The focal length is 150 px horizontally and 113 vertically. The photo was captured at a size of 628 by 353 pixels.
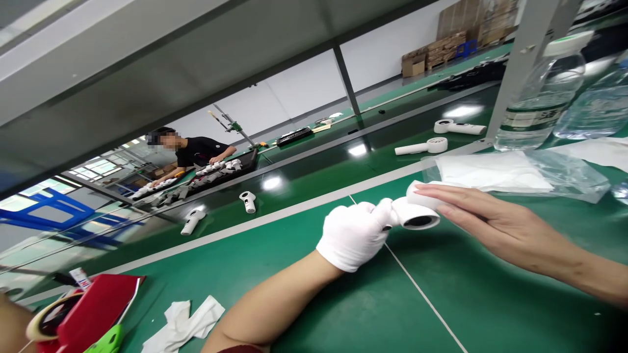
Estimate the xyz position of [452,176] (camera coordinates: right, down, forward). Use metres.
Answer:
(0.294, -0.001, 0.316)

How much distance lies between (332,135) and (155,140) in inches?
64.25

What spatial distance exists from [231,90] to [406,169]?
100.8cm

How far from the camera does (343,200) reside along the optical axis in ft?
1.305

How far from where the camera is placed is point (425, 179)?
0.345 meters

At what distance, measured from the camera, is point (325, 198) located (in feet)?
1.381

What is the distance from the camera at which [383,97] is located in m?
1.234

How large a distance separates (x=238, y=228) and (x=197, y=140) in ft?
5.325

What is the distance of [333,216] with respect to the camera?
0.701 ft

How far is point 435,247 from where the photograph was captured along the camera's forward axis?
235 millimetres

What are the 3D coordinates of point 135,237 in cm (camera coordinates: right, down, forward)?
(-229.5, 107.1, 201.6)

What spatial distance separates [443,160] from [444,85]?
93.2 centimetres

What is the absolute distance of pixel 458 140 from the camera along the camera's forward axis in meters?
0.451

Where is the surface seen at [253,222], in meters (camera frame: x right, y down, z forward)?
(-0.156, 0.172, 0.433)

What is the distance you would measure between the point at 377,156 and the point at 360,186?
0.656 ft

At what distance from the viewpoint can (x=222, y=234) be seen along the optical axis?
43.2 centimetres

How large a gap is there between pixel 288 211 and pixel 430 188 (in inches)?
13.14

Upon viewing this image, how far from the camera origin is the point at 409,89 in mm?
1160
